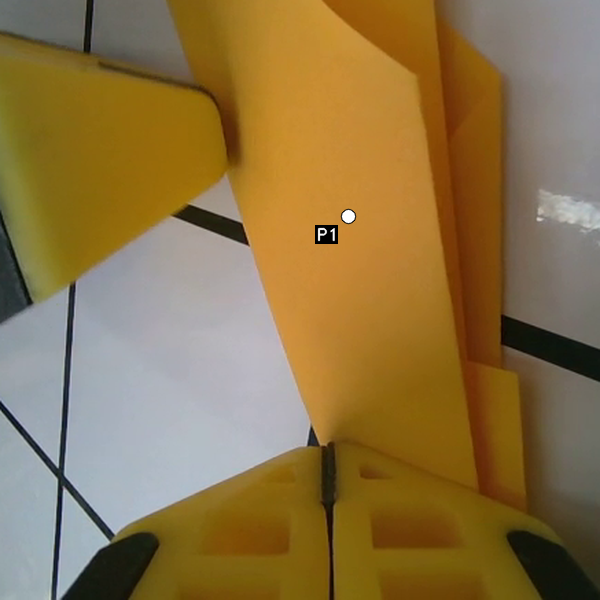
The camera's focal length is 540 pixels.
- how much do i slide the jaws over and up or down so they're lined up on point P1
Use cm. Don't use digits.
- Right by zero centimetres / up by four centimetres.
